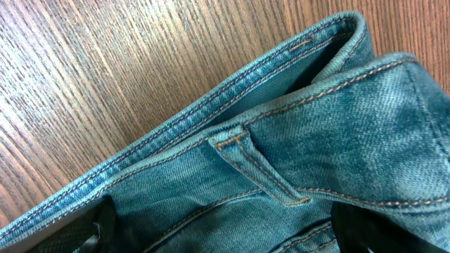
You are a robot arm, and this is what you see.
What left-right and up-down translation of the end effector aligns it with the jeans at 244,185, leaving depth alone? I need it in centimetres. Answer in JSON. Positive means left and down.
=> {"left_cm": -0.9, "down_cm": -0.4}
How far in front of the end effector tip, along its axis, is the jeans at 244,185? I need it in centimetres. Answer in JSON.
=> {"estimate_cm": 0.9}
